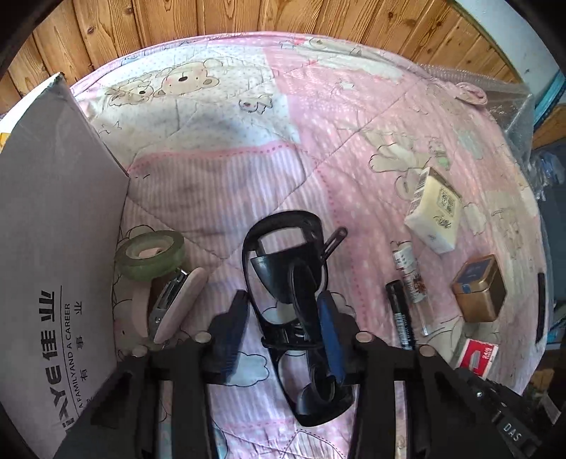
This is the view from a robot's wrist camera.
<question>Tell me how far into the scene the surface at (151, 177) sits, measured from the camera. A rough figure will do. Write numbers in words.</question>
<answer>six inches</answer>
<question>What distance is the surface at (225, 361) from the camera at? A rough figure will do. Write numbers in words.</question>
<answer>three inches</answer>
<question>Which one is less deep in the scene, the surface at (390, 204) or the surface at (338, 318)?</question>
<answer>the surface at (338, 318)</answer>
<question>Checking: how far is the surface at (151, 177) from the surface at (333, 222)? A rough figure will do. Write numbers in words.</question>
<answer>six inches</answer>
